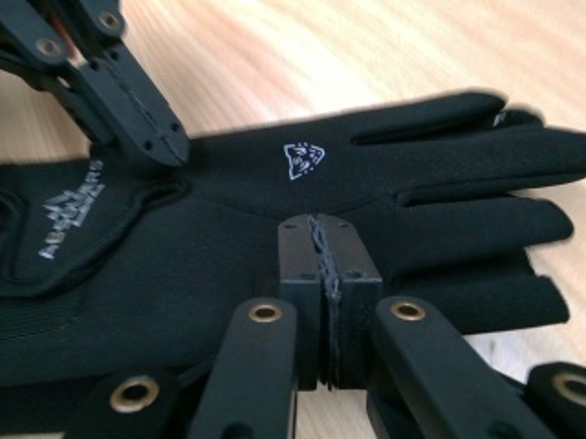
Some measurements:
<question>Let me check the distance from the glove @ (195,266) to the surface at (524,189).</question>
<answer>13.5 centimeters</answer>
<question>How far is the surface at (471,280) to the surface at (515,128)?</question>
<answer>7.5 centimeters</answer>
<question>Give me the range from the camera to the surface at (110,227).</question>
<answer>14.2 centimeters</answer>
